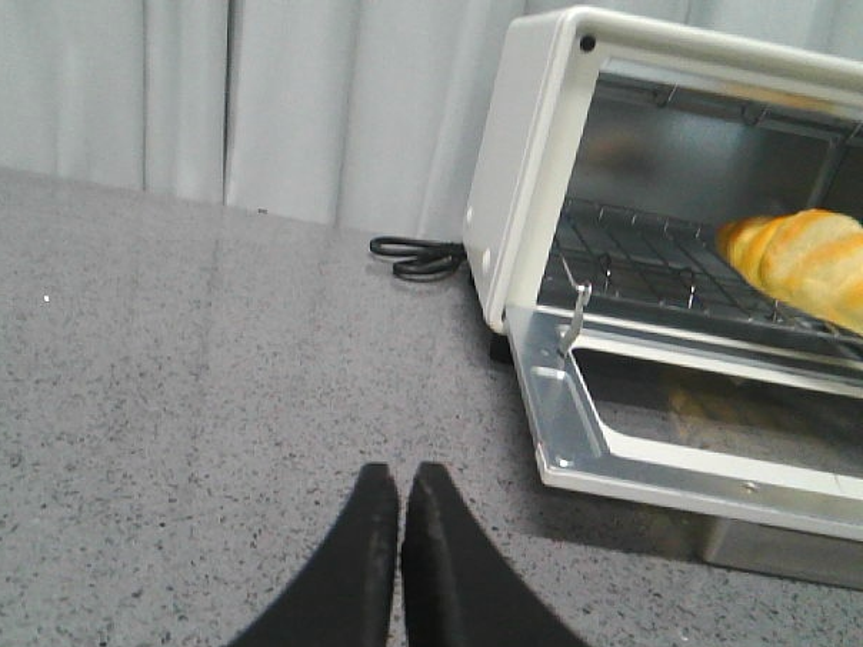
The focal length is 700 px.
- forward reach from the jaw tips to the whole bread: 26.7cm
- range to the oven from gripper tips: 31.0cm
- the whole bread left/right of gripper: Right
